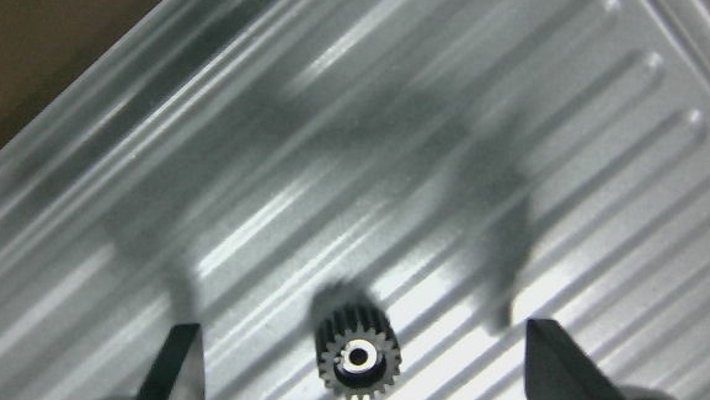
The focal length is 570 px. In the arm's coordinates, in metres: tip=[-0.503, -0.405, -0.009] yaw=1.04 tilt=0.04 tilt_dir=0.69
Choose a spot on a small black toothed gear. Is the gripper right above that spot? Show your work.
Small black toothed gear: pixel (358, 353)
Where the gripper would land: (362, 343)
Error right in the picture ≈ -0.003 m
Error up in the picture ≈ 0.004 m
Picture right, in the arm's axes = (cos(yaw), sin(yaw)) = (cos(1.04), sin(1.04)) = (0.506, 0.862)
Picture up, in the arm's axes = (-sin(yaw), cos(yaw)) = (-0.862, 0.506)
Move = error right × picture right + error up × picture up = -0.003 × (0.506, 0.862) + 0.004 × (-0.862, 0.506) = (-0.005, -0.001) m
New position = tip + move = (-0.503, -0.405) + (-0.005, -0.001) = (-0.508, -0.406) m
Length of the move = √((-0.005)² + (-0.001)²) = 0.005 m
Lined up (within 0.02 m)? 0.005 < 0.02, so yes
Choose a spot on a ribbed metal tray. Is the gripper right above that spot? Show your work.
Ribbed metal tray: pixel (423, 92)
Where the gripper would land: (362, 343)
Error right in the picture ≈ 0.015 m
Error up in the picture ≈ 0.071 m
Picture right, in the arm's axes = (cos(yaw), sin(yaw)) = (cos(1.04), sin(1.04)) = (0.506, 0.862)
Picture up, in the arm's axes = (-sin(yaw), cos(yaw)) = (-0.862, 0.506)
Move = error right × picture right + error up × picture up = 0.015 × (0.506, 0.862) + 0.071 × (-0.862, 0.506) = (-0.054, 0.049) m
New position = tip + move = (-0.503, -0.405) + (-0.054, 0.049) = (-0.557, -0.356) m
Length of the move = √((-0.054)² + 0.049²) = 0.073 m
Lined up (within 0.02 m)? 0.073 ≥ 0.02, so no
